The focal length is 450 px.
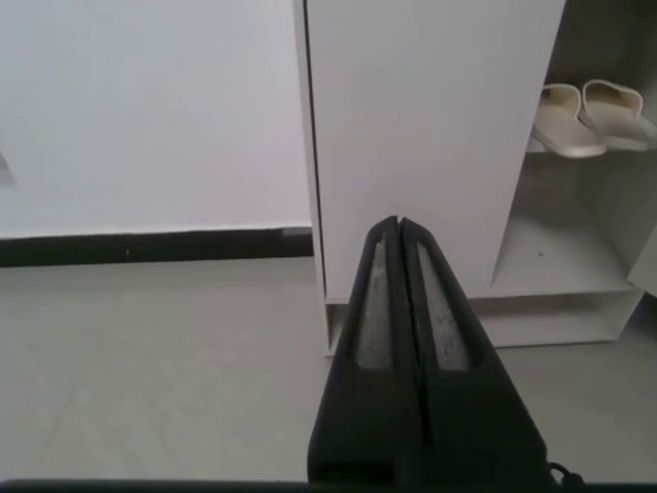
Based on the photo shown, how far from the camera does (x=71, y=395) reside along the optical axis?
0.70 metres

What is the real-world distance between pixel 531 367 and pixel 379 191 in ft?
1.37

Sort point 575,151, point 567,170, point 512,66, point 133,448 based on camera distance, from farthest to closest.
1. point 567,170
2. point 133,448
3. point 575,151
4. point 512,66

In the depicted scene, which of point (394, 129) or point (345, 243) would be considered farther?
point (345, 243)

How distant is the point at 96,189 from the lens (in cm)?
81.4

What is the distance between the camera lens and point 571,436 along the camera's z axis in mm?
616

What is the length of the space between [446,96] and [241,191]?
47.0 cm

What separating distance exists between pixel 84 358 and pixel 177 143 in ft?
1.25

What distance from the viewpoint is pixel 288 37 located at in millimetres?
649

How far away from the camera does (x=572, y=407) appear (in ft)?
2.12

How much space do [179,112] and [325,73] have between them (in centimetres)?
38.9

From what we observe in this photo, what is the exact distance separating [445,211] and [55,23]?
58.9 cm

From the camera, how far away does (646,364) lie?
0.69m

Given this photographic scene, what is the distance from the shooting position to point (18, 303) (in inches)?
33.63

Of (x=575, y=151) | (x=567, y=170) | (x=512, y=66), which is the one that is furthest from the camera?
(x=567, y=170)

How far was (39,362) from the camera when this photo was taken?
2.480 ft

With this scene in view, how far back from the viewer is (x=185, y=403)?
680 millimetres

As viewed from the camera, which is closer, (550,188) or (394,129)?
(394,129)

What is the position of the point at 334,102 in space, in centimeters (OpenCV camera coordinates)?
(0.7, -13.9, 43.3)

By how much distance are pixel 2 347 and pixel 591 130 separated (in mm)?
963

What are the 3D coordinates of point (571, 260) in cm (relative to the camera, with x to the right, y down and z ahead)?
(38.3, 2.2, 67.6)

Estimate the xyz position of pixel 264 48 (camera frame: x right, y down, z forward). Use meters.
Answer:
(-0.090, -0.288, 0.663)

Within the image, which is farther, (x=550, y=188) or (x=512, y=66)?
(x=550, y=188)
